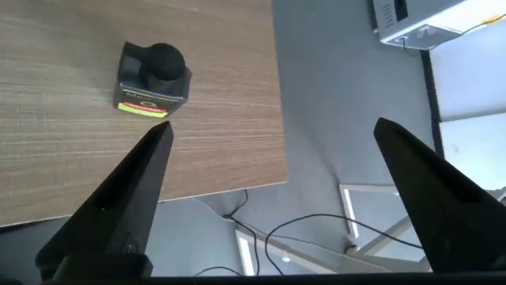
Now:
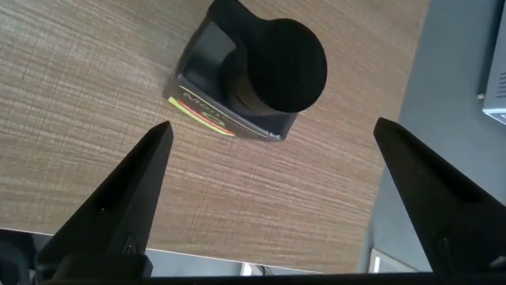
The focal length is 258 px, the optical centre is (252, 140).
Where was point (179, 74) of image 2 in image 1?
[120, 83]
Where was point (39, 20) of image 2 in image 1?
[15, 87]
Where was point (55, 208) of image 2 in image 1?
[74, 198]
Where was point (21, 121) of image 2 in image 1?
[30, 152]
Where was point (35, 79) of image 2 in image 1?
[28, 124]
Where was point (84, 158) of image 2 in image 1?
[79, 162]
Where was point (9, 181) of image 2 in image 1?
[38, 191]
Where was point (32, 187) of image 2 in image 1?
[54, 190]
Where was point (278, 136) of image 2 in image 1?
[182, 98]
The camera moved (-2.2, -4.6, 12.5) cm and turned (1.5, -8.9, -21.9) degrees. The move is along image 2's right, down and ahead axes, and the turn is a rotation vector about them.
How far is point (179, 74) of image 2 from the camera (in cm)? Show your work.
Same point in image 1: (120, 83)
Lens distortion: small
Without the rotation = (120, 83) rotated by (-1.5, 8.9, 21.9) degrees = (194, 58)
Disparity in y = 58 - 74 = -16 px
Pixels from centre = 58 - 140 = -82 px
Depth = (focal length · move down - pixels from centre · move ahead) / disparity = (258 · (-4.6) - (-82) · 12.5) / (-16) = (-1186.8 - (-1025)) / (-16) = -161.8 / (-16) = 10.1 cm
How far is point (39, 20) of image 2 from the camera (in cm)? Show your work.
Same point in image 1: (15, 87)
Lens distortion: small
Without the rotation = (15, 87) rotated by (-1.5, 8.9, 21.9) degrees = (111, 32)
Disparity in x = 111 - 39 = 72 px
Pixels from centre = 111 - 252 = -141 px
Depth = (focal length · move right - pixels from centre · move ahead) / disparity = (258 · (-2.2) - (-141) · 12.5) / 72 = (-567.6 - (-1762.5)) / 72 = 1194.9 / 72 = 16.6 cm
